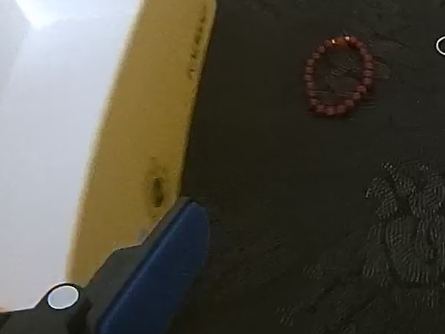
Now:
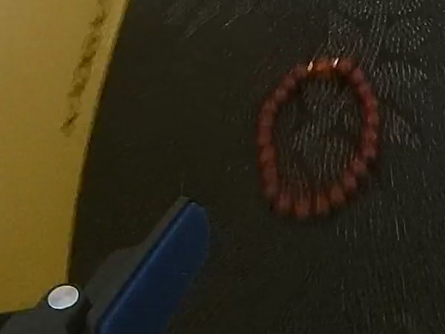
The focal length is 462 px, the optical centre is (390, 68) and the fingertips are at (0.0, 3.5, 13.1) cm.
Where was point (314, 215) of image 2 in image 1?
[337, 114]
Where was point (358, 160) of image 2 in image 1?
[361, 86]
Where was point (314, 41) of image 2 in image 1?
[334, 28]
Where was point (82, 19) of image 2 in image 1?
[194, 17]
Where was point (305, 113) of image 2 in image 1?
[330, 65]
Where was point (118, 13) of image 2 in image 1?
[212, 15]
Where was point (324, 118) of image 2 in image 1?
[341, 67]
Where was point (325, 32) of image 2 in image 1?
[341, 23]
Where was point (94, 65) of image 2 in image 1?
[201, 43]
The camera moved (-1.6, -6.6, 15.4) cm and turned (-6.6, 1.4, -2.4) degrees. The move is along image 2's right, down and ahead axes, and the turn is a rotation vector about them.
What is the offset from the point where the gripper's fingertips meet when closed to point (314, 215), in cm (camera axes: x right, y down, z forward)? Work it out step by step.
Same point in image 1: (337, 114)
Lens distortion: small
Corrected for the turn = (337, 114) rotated by (6.6, -1.4, 2.4) degrees = (325, 58)
Parallax in y = 58 - 215 = -157 px
Pixels from centre = 58 - 68 = -10 px
Depth = (focal length * move down - pixels from centre * move ahead) / parallax = (462 * (-6.6) - (-10) * 15.4) / (-157) = (-3049.2 - (-154)) / (-157) = -2895.2 / (-157) = 18.4 cm
Right of the camera: about -3.2 cm
Down from the camera: about 6.2 cm
Offset = (right, down, depth) - fingertips = (-3.2, 6.2, 18.4) - (0.0, 3.5, 13.1) = (-3.2, 2.7, 5.3) cm
Between the fingers? no
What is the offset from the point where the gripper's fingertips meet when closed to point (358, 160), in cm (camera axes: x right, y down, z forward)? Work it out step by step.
Same point in image 1: (361, 86)
Lens distortion: small
Corrected for the turn = (361, 86) rotated by (6.6, -1.4, 2.4) degrees = (350, 31)
Parallax in y = 31 - 160 = -129 px
Pixels from centre = 31 - 68 = -37 px
Depth = (focal length * move down - pixels from centre * move ahead) / parallax = (462 * (-6.6) - (-37) * 15.4) / (-129) = (-3049.2 - (-569.8)) / (-129) = -2479.4 / (-129) = 19.2 cm
Right of the camera = (x - centre x) * depth / focal length = (358 - 390) * 19.2 / 462 = -1.3 cm
Down from the camera = (y - centre y) * depth / focal length = (160 - 68) * 19.2 / 462 = 3.8 cm
Offset = (right, down, depth) - fingertips = (-1.3, 3.8, 19.2) - (0.0, 3.5, 13.1) = (-1.3, 0.3, 6.1) cm
Between the fingers? no
